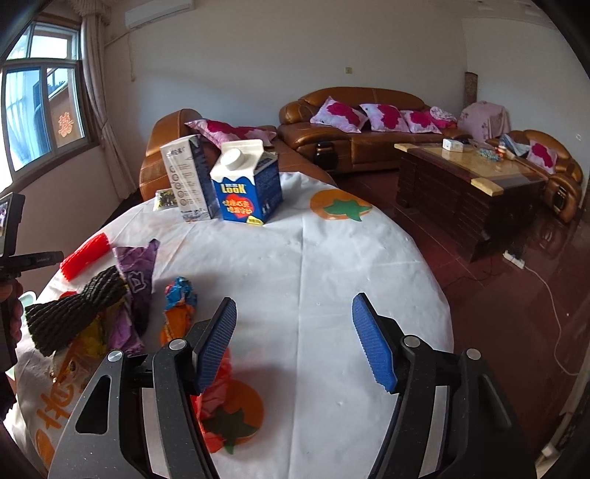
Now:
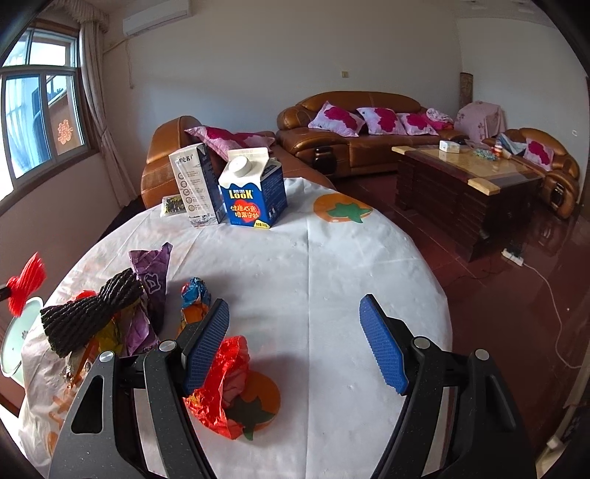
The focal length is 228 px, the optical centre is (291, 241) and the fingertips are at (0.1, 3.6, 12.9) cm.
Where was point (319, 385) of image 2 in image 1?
[307, 399]
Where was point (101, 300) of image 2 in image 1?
[84, 298]
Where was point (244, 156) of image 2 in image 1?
[238, 149]
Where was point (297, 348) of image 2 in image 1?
[285, 357]
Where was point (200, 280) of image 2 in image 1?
[185, 280]
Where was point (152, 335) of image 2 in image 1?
[134, 337]
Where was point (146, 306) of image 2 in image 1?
[130, 306]
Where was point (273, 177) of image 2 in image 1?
[268, 171]
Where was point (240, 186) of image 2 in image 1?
[233, 180]
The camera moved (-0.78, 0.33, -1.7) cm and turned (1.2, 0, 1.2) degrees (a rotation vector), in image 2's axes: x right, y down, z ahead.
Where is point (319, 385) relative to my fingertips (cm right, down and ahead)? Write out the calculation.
In image 1: (307, 399)
Lens distortion: too large to triangulate
Depth by eye ~ 13.6 cm
Right of the camera ~ 2.0 cm
Down from the camera ~ 10.1 cm
Offset = (right, down, depth) - fingertips = (2.0, 10.1, 13.6) - (0.1, 3.6, 12.9) = (1.9, 6.5, 0.7) cm
Would the fingertips close on that exact spot? no
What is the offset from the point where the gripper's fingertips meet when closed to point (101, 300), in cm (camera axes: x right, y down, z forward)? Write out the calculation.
In image 1: (84, 298)
Lens distortion: too large to triangulate
Depth by eye ~ 15.2 cm
Right of the camera ~ -17.8 cm
Down from the camera ~ 5.4 cm
Offset = (right, down, depth) - fingertips = (-17.8, 5.4, 15.2) - (0.1, 3.6, 12.9) = (-17.9, 1.8, 2.3) cm
Would the fingertips close on that exact spot? no
